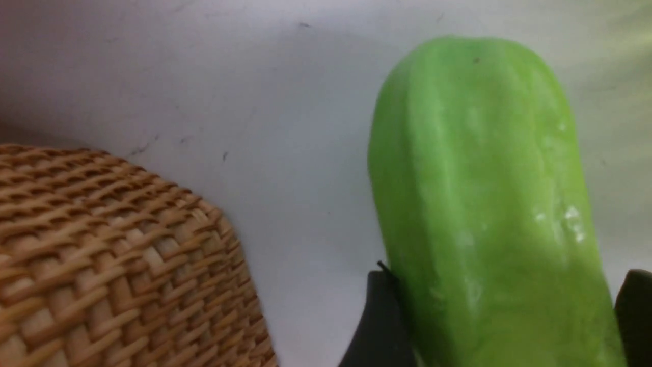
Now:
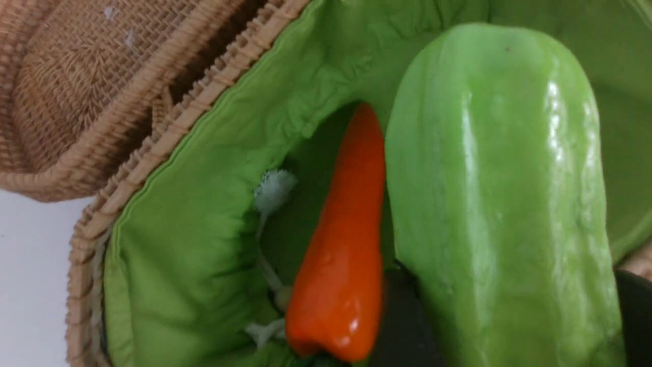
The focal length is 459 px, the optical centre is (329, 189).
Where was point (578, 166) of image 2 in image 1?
moved
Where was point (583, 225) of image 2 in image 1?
moved
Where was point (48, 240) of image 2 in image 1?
out of view
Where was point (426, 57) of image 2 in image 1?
moved
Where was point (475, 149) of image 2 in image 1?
moved
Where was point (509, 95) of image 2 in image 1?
moved
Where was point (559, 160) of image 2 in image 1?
moved
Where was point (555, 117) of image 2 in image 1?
moved
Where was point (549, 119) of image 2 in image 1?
moved
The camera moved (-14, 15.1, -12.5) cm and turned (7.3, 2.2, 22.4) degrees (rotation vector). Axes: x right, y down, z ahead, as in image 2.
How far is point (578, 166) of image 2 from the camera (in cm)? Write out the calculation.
Match in image 1: it moved, so can't triangulate
Depth by eye ≈ 9.0 cm
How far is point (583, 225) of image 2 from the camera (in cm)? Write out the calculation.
Match in image 1: it moved, so can't triangulate
Depth by eye ≈ 9.0 cm
